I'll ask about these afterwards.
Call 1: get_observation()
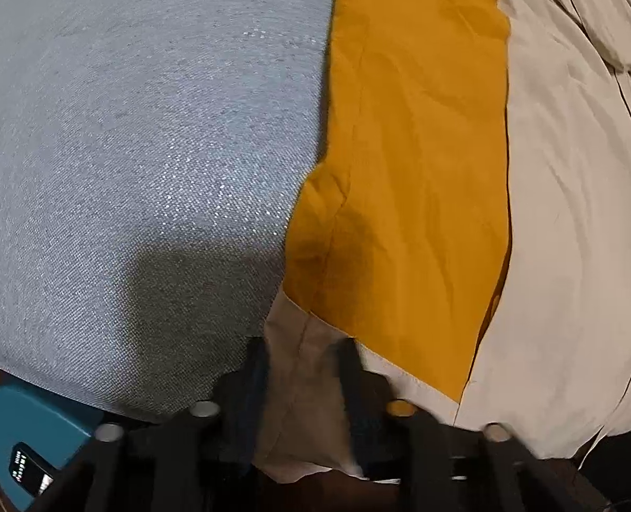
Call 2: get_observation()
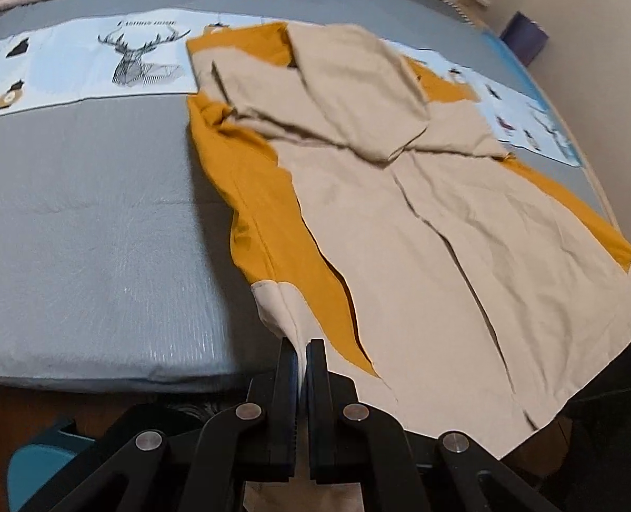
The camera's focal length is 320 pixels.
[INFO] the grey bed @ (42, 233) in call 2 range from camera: 26.1 cm
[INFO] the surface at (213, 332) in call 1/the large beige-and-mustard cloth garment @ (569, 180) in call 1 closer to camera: the surface at (213, 332) in call 1
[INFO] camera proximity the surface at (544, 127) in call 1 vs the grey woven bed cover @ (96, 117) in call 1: the grey woven bed cover @ (96, 117) in call 1
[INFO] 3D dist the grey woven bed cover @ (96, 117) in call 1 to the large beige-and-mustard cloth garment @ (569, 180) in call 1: 26.1 cm
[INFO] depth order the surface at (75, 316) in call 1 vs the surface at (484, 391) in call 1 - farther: the surface at (484, 391) in call 1
